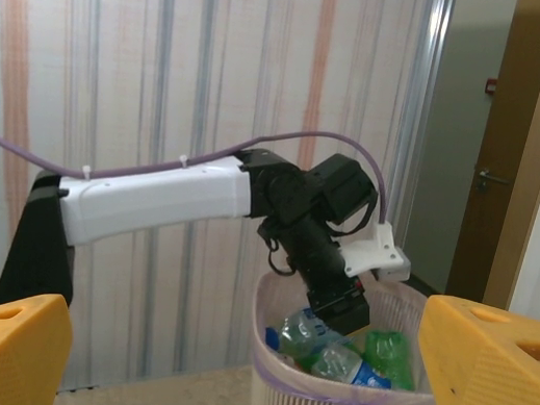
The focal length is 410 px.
The Euclidean distance from the gripper fingertips to the bin at pixel (338, 396) is 365mm.
